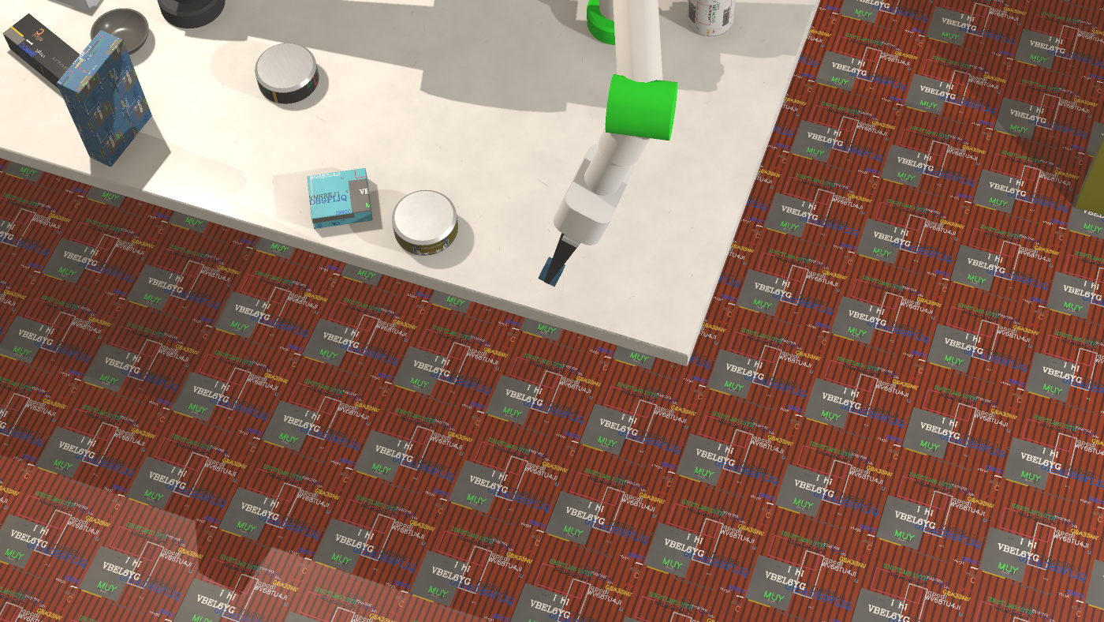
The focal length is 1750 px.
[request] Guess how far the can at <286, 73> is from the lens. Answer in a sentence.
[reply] The distance from the camera to the can at <286, 73> comes out to 2.41 m.
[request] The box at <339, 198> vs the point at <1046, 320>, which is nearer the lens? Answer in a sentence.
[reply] Of the box at <339, 198> and the point at <1046, 320>, the shallower in depth is the box at <339, 198>.
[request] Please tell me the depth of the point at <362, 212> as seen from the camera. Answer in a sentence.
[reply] The depth of the point at <362, 212> is 2.31 m.
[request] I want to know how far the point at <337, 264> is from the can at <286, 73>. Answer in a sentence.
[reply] distance from the point at <337, 264> to the can at <286, 73> is roughly 0.65 m
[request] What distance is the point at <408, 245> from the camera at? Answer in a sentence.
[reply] Looking through the camera, the point at <408, 245> is about 2.29 m away.
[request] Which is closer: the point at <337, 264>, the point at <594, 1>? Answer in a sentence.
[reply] Of the point at <337, 264> and the point at <594, 1>, the shallower in depth is the point at <594, 1>.
